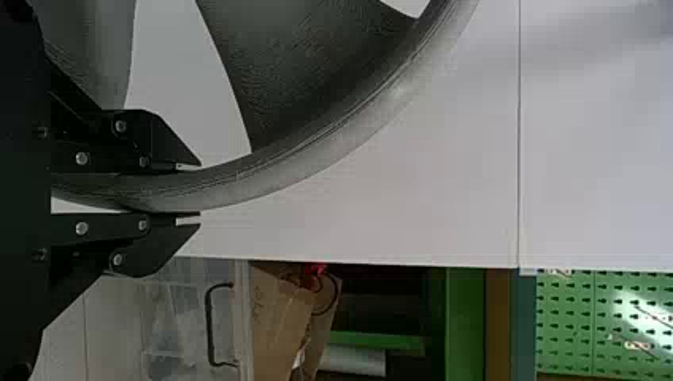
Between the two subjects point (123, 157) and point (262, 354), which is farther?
point (262, 354)

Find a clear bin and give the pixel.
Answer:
(243, 302)

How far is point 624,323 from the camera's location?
1.145 meters

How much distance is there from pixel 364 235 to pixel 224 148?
0.221 meters

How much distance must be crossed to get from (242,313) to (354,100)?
2.470 feet

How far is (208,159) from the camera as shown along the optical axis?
1.539ft

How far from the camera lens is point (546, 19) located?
38.7 centimetres

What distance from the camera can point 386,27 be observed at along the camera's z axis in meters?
0.135

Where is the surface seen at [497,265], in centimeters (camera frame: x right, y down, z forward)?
(19.1, 8.6, 40.8)

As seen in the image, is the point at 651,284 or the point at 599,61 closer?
the point at 599,61

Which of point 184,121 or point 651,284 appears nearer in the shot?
point 184,121

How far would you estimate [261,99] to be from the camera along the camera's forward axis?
5.50 inches

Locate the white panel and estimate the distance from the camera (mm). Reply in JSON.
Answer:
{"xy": [397, 207], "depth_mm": 426}

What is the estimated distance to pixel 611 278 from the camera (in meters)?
1.146

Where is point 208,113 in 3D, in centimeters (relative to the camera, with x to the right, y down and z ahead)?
(-17.7, -11.0, 46.7)

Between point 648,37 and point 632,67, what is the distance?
1.35 inches

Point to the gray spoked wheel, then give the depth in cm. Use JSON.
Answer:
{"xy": [305, 72], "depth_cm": 13.8}

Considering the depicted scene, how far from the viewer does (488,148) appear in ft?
1.327

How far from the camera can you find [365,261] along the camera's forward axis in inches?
17.19
